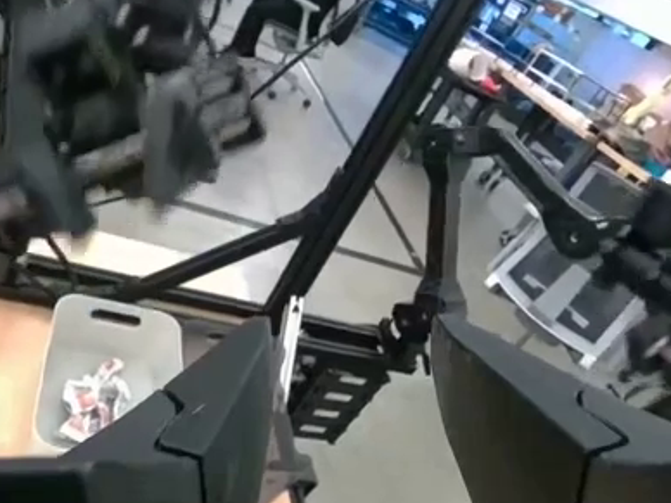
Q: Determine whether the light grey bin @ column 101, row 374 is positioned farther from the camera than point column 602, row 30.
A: No.
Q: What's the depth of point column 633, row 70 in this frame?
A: Around 4588 millimetres.
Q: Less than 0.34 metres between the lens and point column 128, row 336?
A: No.
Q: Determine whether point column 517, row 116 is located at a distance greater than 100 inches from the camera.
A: Yes.
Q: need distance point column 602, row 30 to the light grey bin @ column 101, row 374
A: Around 5196 millimetres.
